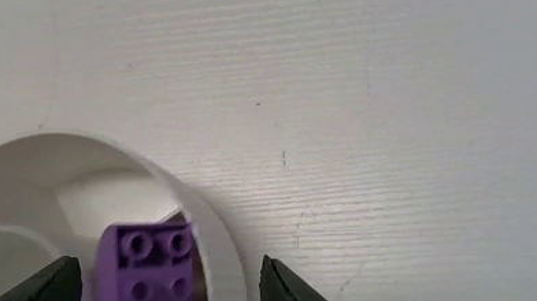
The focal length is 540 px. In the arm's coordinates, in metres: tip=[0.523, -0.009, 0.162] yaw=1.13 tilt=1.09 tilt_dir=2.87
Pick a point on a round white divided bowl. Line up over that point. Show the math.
Round white divided bowl: pixel (52, 189)
Where the gripper would land: (219, 280)
Error right in the picture ≈ -0.111 m
Error up in the picture ≈ 0.054 m
Picture right, in the arm's axes = (cos(yaw), sin(yaw)) = (cos(1.13), sin(1.13)) = (0.427, 0.904)
Picture up, in the arm's axes = (-sin(yaw), cos(yaw)) = (-0.904, 0.427)
Move = error right × picture right + error up × picture up = -0.111 × (0.427, 0.904) + 0.054 × (-0.904, 0.427) = (-0.096, -0.077) m
Goal = tip + move = (0.523, -0.009) + (-0.096, -0.077) = (0.427, -0.086) m
Distance to move = √((-0.096)² + (-0.077)²) = 0.123 m
Lined up before moving (within 0.02 m)? 0.123 ≥ 0.02, so no
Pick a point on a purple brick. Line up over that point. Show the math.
Purple brick: pixel (144, 259)
Where the gripper would land: (219, 280)
Error right in the picture ≈ -0.022 m
Error up in the picture ≈ 0.007 m
Picture right, in the arm's axes = (cos(yaw), sin(yaw)) = (cos(1.13), sin(1.13)) = (0.427, 0.904)
Picture up, in the arm's axes = (-sin(yaw), cos(yaw)) = (-0.904, 0.427)
Move = error right × picture right + error up × picture up = -0.022 × (0.427, 0.904) + 0.007 × (-0.904, 0.427) = (-0.016, -0.017) m
Goal = tip + move = (0.523, -0.009) + (-0.016, -0.017) = (0.507, -0.026) m
Distance to move = √((-0.016)² + (-0.017)²) = 0.023 m
Lined up before moving (within 0.02 m)? 0.023 ≥ 0.02, so no
